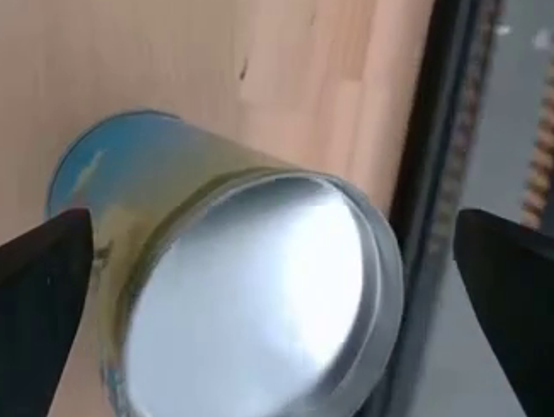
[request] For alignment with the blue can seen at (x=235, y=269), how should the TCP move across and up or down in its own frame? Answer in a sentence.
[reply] To point right at the blue can seen at (x=235, y=269), I need to shift 0.9 cm left and 1.9 cm down.
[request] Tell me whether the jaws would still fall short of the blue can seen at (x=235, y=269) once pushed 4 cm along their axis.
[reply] No.
